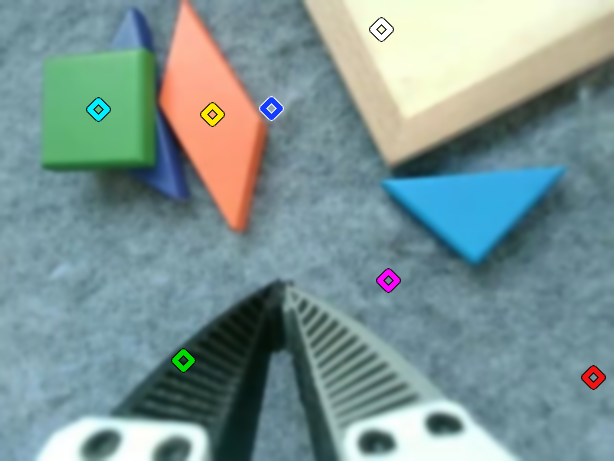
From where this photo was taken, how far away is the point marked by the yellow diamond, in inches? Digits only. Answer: 5.1
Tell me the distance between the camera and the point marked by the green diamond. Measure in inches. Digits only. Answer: 3.7
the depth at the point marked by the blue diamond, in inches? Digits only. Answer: 5.3
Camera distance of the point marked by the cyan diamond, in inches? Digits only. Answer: 5.0
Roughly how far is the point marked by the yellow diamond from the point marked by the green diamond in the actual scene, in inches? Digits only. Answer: 2.8
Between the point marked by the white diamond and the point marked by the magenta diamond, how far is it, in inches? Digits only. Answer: 2.8
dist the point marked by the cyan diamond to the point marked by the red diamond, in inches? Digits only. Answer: 6.1
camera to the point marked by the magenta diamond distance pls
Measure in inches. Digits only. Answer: 4.9
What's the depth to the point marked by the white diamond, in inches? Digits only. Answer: 4.9
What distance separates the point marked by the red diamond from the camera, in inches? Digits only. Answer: 4.5
